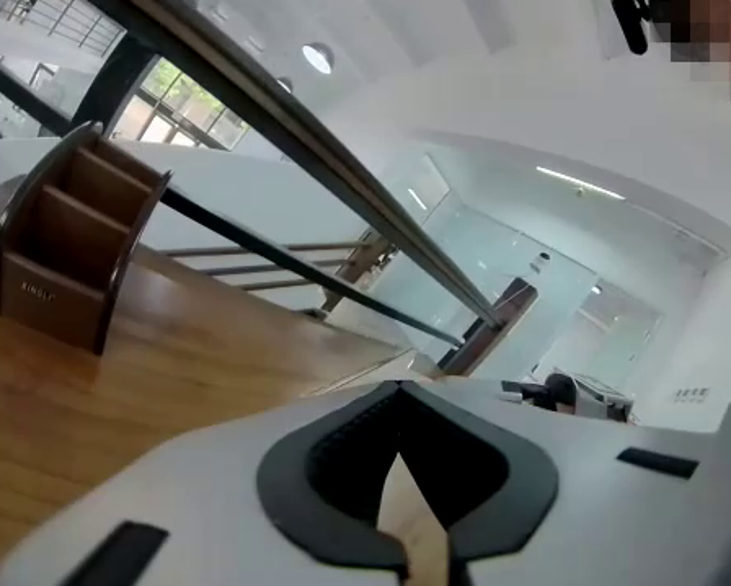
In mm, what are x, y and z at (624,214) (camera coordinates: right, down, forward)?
(3150, -866, 1976)

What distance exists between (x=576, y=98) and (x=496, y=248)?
2.319m

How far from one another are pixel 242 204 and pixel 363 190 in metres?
1.749

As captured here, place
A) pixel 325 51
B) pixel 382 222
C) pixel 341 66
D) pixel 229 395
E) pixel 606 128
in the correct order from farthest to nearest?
pixel 341 66
pixel 325 51
pixel 606 128
pixel 382 222
pixel 229 395

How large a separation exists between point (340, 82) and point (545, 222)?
5.306m

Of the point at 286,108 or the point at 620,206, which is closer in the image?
the point at 286,108

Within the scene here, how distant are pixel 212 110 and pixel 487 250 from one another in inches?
280.67

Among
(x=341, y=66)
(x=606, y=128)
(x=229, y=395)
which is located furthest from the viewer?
(x=341, y=66)

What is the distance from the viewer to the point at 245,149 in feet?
18.583

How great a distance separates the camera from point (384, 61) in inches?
127.31

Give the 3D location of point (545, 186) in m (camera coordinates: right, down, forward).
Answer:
(2.505, -1.439, 2.701)

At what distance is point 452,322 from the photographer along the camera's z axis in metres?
3.324

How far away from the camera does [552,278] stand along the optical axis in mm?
2660

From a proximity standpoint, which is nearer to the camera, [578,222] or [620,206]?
[620,206]

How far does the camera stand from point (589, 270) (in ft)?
7.660

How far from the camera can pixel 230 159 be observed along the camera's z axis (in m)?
1.590

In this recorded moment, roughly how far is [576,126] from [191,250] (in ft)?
10.320

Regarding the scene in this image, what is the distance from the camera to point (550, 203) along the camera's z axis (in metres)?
2.704

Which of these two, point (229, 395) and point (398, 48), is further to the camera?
point (398, 48)

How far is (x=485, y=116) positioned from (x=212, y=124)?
6.581 metres

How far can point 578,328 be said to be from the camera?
4381 mm

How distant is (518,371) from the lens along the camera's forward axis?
2.694 meters

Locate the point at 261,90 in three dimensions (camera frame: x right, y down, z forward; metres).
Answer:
(-0.152, -0.270, 0.264)
